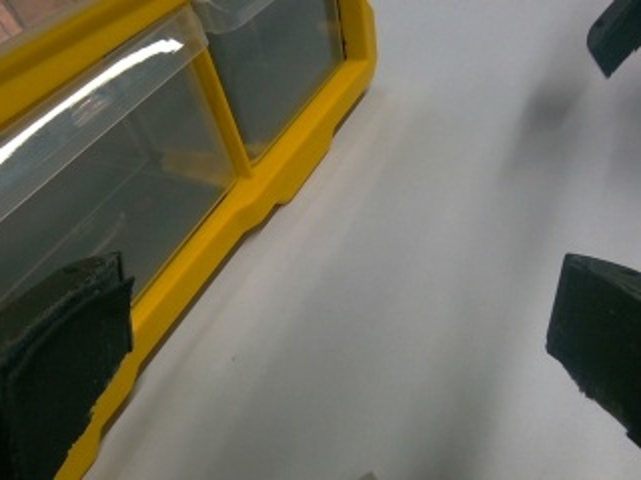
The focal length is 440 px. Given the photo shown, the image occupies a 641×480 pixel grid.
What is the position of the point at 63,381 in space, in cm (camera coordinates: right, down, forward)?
(-4.0, 2.2, 6.5)

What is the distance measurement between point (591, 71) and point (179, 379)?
0.289 m

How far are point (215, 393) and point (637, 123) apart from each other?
24.6 centimetres

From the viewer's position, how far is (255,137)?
212 millimetres

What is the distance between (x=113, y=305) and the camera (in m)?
0.081

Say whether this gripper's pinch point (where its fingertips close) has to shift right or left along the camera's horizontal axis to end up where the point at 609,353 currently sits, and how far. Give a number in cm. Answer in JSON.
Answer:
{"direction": "right", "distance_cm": 4.6}

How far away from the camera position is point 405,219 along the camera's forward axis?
214mm

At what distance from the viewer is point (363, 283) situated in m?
0.192

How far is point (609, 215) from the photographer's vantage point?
0.194 meters

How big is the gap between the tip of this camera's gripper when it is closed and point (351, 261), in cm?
8.9

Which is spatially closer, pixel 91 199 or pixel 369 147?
pixel 91 199

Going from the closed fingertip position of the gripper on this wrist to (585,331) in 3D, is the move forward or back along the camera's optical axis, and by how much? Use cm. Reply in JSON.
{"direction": "back", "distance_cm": 3.2}

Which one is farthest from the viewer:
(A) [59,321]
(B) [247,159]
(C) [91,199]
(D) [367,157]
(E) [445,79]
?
(E) [445,79]

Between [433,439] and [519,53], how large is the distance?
265 mm

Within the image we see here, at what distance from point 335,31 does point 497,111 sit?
107 mm

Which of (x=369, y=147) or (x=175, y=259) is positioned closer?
(x=175, y=259)

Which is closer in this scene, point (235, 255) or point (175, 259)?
point (175, 259)

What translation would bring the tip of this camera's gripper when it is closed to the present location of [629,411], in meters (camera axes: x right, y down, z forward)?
(0.047, 0.021, -0.039)

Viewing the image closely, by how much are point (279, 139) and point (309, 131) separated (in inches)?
0.67

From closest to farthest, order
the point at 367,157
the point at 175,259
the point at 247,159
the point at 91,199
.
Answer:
the point at 91,199 → the point at 175,259 → the point at 247,159 → the point at 367,157

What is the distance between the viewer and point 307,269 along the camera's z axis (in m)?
0.203

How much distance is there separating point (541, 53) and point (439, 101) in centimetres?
8.1

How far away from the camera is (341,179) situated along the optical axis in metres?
0.243

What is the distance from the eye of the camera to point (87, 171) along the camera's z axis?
0.452ft

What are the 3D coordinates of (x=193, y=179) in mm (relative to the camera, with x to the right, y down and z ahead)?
(-55, -26, 185)

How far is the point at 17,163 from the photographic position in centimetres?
11.1

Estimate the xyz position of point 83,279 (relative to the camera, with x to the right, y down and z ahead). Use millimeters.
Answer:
(-42, 7, 75)
